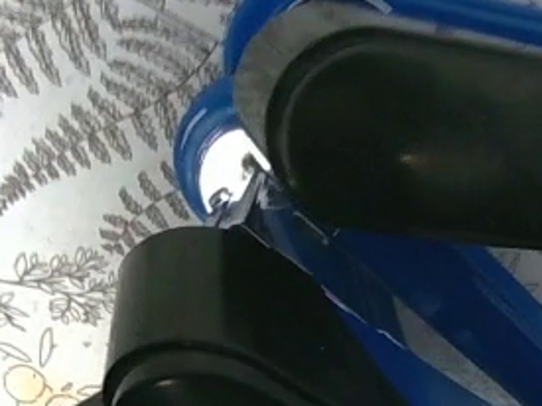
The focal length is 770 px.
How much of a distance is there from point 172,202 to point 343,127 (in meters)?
0.07

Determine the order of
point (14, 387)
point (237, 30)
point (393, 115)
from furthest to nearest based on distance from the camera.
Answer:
point (14, 387)
point (237, 30)
point (393, 115)

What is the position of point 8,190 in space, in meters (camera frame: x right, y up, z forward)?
(-0.051, 0.002, 0.165)

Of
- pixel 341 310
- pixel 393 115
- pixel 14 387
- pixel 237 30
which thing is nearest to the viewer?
pixel 393 115

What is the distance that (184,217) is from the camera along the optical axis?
6.51 inches

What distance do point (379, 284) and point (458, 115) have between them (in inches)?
1.60

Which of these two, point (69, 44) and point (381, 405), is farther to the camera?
point (69, 44)

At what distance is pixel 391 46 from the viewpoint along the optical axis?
9.5 centimetres

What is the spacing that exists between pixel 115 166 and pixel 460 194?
8.4cm

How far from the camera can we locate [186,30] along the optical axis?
15.4cm

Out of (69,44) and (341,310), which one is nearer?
(341,310)

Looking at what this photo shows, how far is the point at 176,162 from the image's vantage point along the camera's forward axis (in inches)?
5.85

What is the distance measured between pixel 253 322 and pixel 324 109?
2.9 centimetres

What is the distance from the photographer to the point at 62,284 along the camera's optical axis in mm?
171

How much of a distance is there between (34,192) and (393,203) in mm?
90

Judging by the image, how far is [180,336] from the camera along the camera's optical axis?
0.318ft

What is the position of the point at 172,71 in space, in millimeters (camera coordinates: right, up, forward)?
(-18, 25, 156)

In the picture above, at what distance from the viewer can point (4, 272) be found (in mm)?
170

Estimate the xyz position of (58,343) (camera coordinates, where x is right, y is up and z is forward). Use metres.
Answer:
(-0.046, -0.031, 0.175)

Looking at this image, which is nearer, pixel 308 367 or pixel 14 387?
pixel 308 367

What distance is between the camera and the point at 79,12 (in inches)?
6.04

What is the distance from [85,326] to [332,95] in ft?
0.33

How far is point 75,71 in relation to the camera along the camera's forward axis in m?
0.16
